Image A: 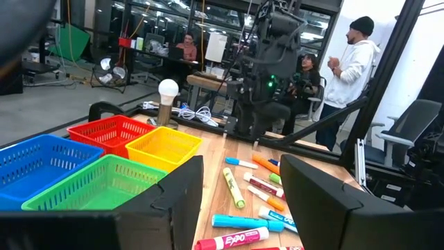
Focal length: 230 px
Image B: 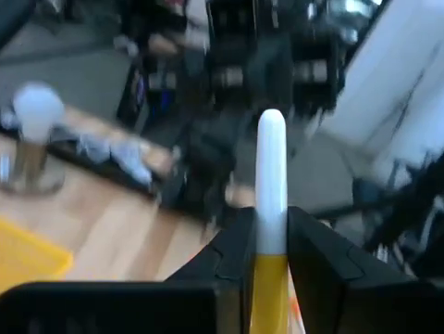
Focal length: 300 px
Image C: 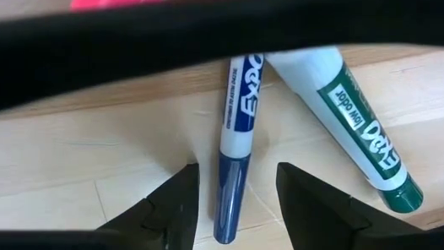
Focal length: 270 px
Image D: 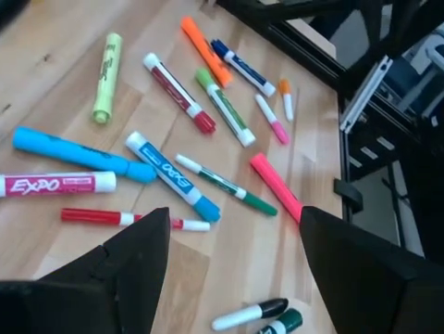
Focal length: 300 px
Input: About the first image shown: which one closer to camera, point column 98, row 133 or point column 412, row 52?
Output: point column 98, row 133
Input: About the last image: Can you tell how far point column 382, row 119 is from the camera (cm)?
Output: 64.2 cm
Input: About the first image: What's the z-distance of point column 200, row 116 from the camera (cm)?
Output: 81.9 cm
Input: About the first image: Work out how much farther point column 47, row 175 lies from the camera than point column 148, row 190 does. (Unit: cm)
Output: 30.5 cm
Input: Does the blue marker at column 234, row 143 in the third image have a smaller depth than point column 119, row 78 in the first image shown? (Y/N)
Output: Y
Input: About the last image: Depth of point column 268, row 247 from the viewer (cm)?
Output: 33.7 cm
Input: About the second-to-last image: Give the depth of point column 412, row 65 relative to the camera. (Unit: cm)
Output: 10.5 cm
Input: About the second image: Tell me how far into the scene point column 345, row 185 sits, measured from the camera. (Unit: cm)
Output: 327.2 cm
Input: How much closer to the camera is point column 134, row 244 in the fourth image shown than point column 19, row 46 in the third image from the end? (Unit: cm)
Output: 300.1 cm
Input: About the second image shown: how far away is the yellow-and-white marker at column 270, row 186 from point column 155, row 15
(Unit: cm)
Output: 426.1 cm
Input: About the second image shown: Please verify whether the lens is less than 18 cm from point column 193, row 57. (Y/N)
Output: N
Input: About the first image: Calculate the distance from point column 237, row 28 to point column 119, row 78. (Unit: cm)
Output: 247.9 cm
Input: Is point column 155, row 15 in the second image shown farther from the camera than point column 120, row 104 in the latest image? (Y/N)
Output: Y
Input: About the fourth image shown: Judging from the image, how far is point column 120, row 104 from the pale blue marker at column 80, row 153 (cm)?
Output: 8.8 cm
